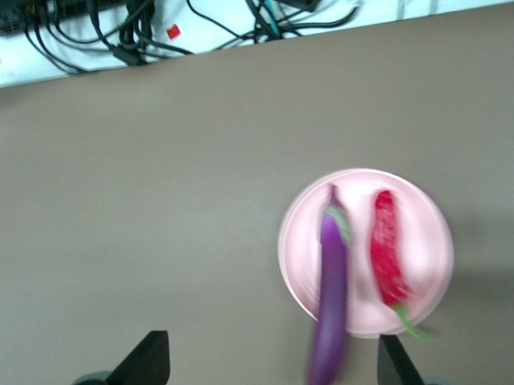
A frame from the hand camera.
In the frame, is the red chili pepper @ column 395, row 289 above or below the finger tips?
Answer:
Above
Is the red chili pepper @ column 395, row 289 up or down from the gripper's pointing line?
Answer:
Down
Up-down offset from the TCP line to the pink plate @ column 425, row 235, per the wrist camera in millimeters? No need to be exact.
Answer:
Up: 22 millimetres
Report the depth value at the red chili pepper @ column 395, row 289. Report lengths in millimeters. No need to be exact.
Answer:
401 millimetres
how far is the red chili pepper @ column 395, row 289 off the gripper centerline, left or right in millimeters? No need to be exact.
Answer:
Right: 121 millimetres
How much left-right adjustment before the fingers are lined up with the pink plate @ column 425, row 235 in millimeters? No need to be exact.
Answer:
Right: 161 millimetres
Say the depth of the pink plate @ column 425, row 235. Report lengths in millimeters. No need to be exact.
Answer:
418 millimetres
